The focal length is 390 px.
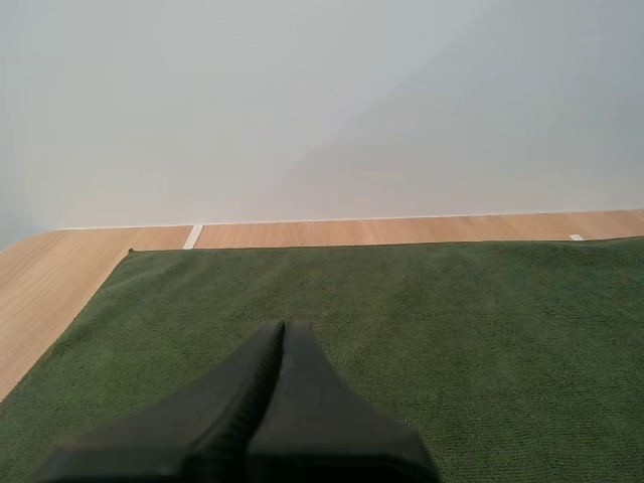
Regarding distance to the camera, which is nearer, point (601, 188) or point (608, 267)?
point (608, 267)

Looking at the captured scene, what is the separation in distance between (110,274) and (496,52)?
0.460m

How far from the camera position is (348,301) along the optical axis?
1.138 feet

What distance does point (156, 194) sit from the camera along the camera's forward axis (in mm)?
470

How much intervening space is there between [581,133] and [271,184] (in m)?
0.368

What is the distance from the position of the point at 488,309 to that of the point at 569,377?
0.262ft

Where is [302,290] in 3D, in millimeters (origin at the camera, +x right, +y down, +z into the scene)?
(-24, 47, 364)

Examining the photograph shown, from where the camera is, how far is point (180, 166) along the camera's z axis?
0.453m

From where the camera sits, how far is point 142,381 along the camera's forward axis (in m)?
0.277

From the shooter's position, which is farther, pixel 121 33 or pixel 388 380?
pixel 121 33

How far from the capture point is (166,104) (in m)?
0.417

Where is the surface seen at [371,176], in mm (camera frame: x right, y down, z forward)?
(52, -75, 469)

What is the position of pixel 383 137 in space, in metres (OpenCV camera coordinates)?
(0.063, -0.116, 0.445)

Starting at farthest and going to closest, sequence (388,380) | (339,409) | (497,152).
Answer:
(497,152), (388,380), (339,409)

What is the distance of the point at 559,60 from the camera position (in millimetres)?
410

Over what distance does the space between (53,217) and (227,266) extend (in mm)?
255

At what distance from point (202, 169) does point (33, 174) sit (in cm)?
19.7

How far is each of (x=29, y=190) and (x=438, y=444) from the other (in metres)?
0.513

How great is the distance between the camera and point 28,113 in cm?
41.6

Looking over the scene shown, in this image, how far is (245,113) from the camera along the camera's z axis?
1.396 ft

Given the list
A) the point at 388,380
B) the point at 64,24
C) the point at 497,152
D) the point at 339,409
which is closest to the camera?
the point at 339,409

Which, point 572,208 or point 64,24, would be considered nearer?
point 64,24

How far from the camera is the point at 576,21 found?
39.2cm
